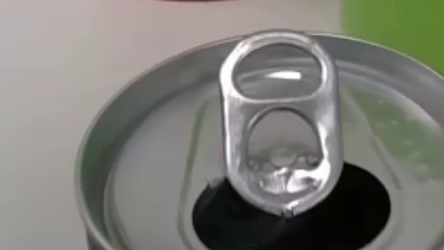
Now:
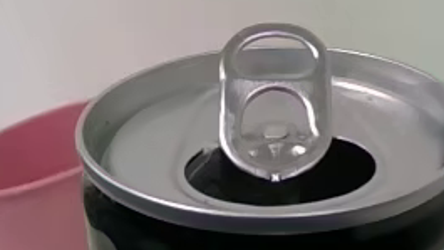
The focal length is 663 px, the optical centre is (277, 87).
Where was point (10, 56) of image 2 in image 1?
out of view
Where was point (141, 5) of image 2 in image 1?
out of view
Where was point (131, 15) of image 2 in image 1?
out of view
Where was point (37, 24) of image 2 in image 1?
out of view
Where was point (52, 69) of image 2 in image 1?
out of view
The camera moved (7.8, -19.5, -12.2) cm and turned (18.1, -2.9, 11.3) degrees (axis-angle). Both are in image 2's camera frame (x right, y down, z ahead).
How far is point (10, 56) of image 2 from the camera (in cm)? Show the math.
In image 1: out of view, so can't triangulate
Estimated depth: about 65.7 cm
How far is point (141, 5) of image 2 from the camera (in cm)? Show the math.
In image 1: out of view, so can't triangulate
Estimated depth: about 54.3 cm
